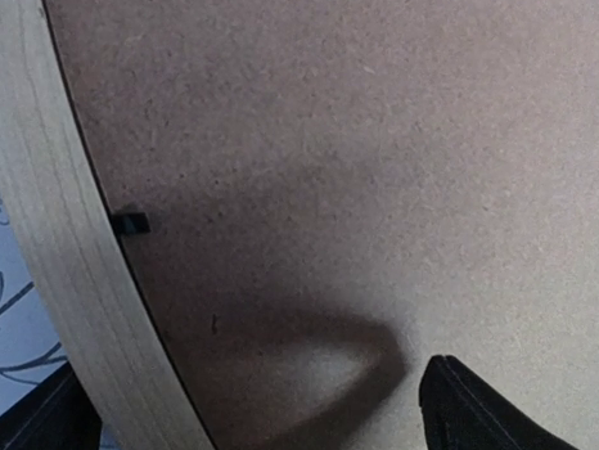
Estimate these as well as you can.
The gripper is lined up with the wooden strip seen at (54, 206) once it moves 3.6 cm left and 5.1 cm up.
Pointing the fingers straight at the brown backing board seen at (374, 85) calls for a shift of 2.7 cm right and 5.9 cm up.
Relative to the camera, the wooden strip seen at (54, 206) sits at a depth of 6.9 cm.
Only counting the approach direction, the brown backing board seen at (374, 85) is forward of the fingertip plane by 4.0 cm.
